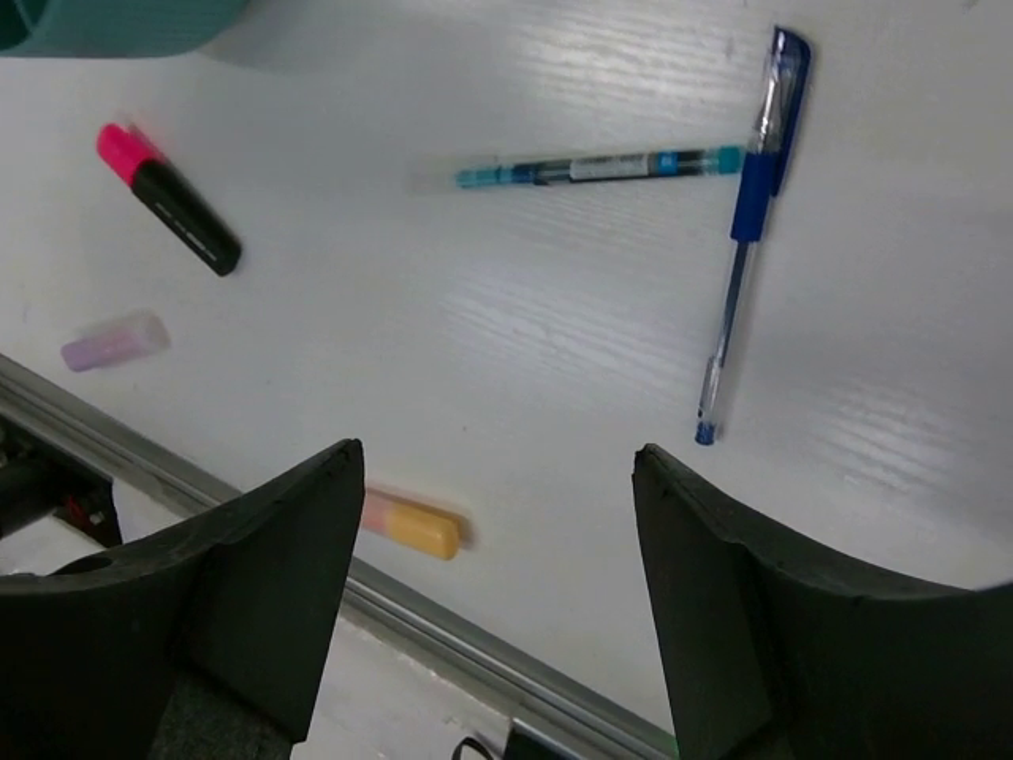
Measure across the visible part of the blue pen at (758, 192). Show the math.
Actual size ≈ 14.8 cm
Opposite edges: (699, 444), (796, 36)
Size in the image = √((796 - 699)² + (444 - 36)²) = 419 px
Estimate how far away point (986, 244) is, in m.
0.19
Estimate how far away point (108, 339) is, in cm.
45.0
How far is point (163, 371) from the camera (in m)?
0.44
